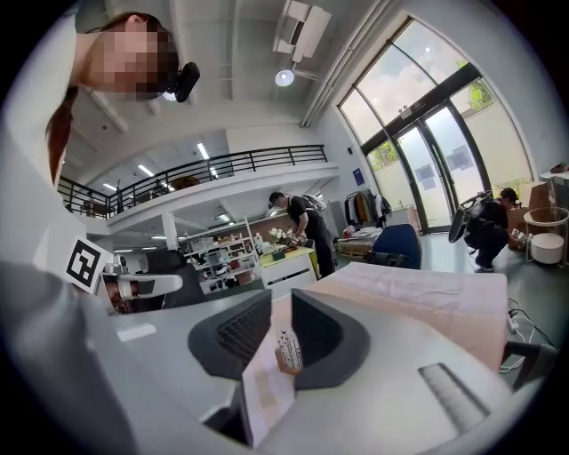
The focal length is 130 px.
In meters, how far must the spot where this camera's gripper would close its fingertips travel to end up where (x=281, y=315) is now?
0.439

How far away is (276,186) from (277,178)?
0.226m

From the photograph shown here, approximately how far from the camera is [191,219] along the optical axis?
4.860 metres

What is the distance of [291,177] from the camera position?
367.9 centimetres

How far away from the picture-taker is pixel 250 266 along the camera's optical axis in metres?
3.233

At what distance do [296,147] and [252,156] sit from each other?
148.6 centimetres

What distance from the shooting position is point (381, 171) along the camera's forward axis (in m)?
2.979

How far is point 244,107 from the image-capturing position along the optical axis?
3.681 meters

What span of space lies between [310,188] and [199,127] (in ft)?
15.564

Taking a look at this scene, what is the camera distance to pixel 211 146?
421.0 cm

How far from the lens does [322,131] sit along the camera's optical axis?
4.126 m

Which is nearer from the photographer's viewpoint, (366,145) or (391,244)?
(391,244)

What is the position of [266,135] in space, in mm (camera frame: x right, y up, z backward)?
(-602, 3068, -4030)

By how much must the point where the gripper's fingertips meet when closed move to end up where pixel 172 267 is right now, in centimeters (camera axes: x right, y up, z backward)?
(-87.1, -27.3, -75.2)

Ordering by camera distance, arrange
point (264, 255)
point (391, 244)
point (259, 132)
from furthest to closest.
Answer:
point (259, 132)
point (264, 255)
point (391, 244)

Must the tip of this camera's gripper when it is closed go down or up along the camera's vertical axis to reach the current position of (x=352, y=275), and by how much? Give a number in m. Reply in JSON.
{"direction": "down", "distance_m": 0.187}

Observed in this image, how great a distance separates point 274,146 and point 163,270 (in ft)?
14.504

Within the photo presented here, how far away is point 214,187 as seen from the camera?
10.203 ft

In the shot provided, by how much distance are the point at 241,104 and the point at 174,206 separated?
13.364 ft

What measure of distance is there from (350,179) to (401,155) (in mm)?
1574

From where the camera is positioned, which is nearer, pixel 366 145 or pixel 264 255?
pixel 264 255

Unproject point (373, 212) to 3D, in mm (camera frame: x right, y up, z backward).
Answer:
(2196, 319, -2919)

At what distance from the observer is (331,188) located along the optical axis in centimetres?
469.4

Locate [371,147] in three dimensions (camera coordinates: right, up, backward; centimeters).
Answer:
(235.3, 213.2, -294.3)

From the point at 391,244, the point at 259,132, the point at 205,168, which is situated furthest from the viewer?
the point at 259,132

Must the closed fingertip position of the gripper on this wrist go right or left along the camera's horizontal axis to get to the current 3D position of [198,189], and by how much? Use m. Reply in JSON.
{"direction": "left", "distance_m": 2.153}
